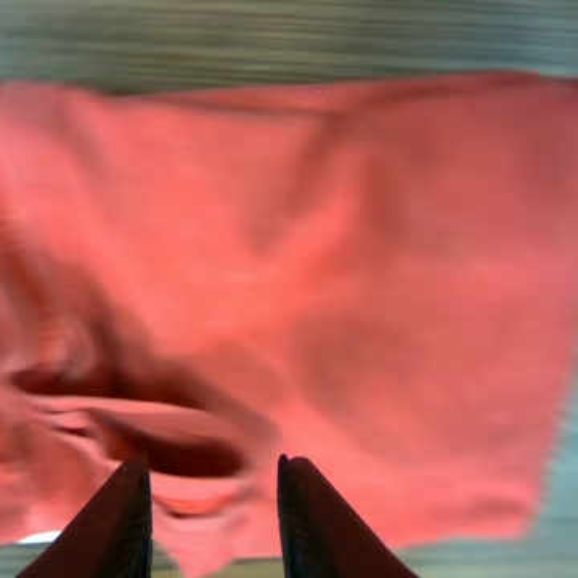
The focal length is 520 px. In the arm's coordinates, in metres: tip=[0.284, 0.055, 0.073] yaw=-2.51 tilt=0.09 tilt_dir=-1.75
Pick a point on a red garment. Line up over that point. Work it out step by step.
Red garment: pixel (58, 278)
Spot straight below the gripper: (211, 312)
Offset right in the image ≈ -0.046 m
Offset up in the image ≈ 0.014 m
Image right, in the arm's axes = (cos(yaw), sin(yaw)) = (cos(-2.51), sin(-2.51)) = (-0.807, -0.590)
Image up, in the arm's axes = (-sin(yaw), cos(yaw)) = (0.590, -0.807)
Move = offset right · image right + offset up · image up = -0.046 · (-0.807, -0.590) + 0.014 · (0.590, -0.807) = (0.045, 0.016) m
New position = tip + move = (0.284, 0.055) + (0.045, 0.016) = (0.329, 0.071) m
Length of the move = √(0.045² + 0.016²) = 0.048 m
Lined up before the move (within 0.02 m)? 0.048 ≥ 0.02, so no
